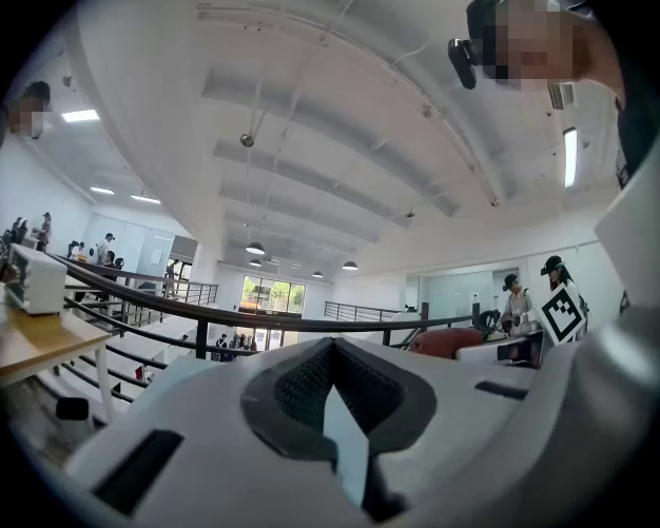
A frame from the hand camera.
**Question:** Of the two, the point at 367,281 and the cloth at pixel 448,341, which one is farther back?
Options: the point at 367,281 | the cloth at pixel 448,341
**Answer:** the point at 367,281

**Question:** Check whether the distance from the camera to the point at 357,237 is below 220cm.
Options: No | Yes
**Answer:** No

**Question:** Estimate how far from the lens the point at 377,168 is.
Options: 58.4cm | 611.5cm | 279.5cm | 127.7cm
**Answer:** 279.5cm

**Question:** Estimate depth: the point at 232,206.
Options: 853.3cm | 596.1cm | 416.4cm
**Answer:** 416.4cm

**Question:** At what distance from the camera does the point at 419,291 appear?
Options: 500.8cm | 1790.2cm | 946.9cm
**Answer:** 500.8cm

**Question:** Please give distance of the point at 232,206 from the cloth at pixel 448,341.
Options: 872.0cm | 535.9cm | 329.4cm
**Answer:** 535.9cm

